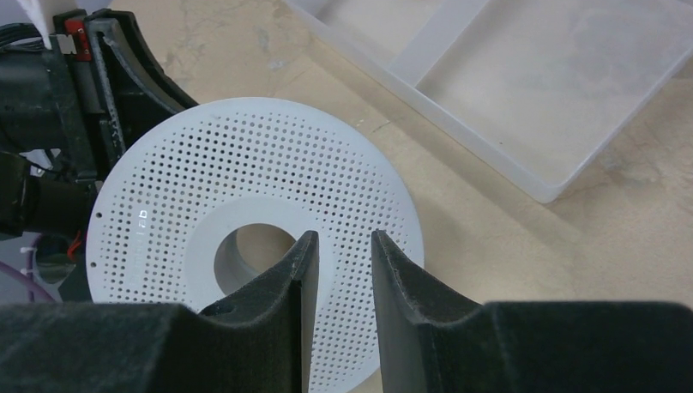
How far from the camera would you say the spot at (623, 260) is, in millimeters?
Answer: Approx. 242 millimeters
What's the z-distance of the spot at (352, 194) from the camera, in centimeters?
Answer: Approx. 21.6 centimeters
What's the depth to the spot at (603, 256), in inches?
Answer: Approx. 9.7 inches
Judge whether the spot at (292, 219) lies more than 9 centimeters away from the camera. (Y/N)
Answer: Y
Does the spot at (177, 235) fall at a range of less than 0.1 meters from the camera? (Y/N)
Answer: N
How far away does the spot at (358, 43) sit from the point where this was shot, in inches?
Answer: Approx. 14.0 inches
